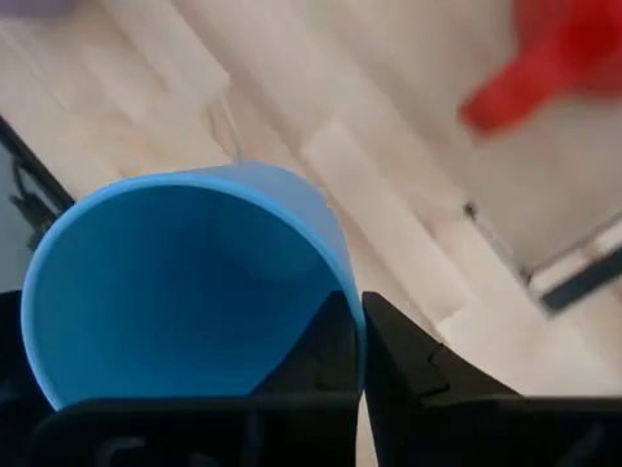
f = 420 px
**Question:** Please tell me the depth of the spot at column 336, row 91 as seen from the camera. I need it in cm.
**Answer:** 33.4 cm

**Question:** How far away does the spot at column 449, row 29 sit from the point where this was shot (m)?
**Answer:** 0.308 m

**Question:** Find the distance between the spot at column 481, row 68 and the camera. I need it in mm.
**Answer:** 309 mm

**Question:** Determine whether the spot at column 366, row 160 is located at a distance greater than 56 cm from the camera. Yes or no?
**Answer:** no

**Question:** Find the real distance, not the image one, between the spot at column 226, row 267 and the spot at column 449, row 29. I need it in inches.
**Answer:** 9.8 in

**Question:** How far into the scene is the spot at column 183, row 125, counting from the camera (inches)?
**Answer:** 14.4 in

